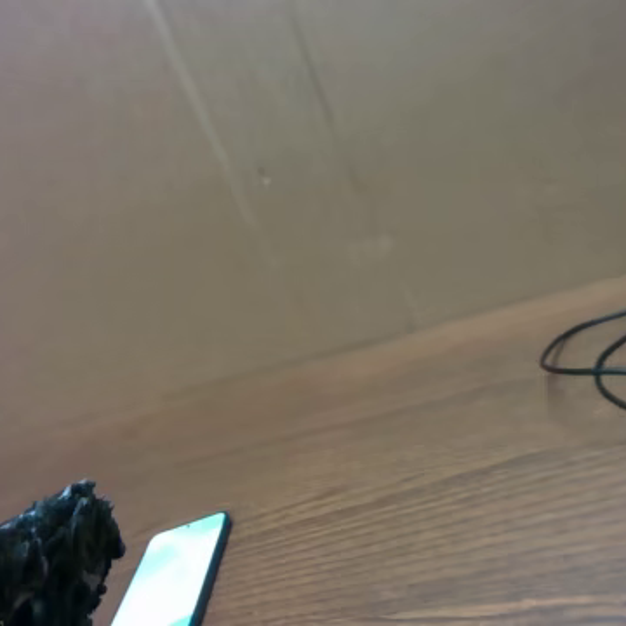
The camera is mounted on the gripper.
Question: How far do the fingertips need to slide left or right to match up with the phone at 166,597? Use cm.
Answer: 16.5 to the left

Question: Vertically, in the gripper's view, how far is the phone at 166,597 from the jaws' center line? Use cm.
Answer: 28.7 down

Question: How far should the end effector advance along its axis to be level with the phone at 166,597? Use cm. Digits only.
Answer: 21.1

